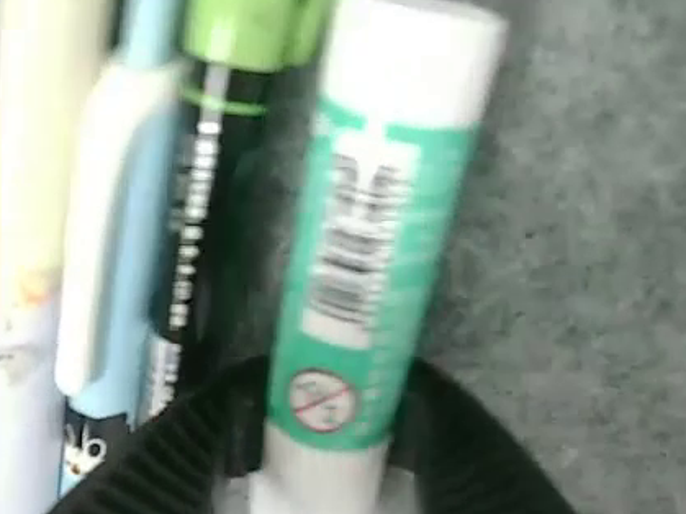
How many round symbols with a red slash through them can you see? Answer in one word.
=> One
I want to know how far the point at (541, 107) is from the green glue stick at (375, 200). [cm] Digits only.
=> 2.9
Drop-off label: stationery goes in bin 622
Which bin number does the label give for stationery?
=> The label says stationery goes in bin 622.
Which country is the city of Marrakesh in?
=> Marrakesh is in Morocco.
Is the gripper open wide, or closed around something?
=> Closed around something
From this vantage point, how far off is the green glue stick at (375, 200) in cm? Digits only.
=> 9.0
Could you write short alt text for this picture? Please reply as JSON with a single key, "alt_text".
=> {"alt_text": "A green and white tube between dark gripper fingers, beside a row of pens on a mottled grey surface"}
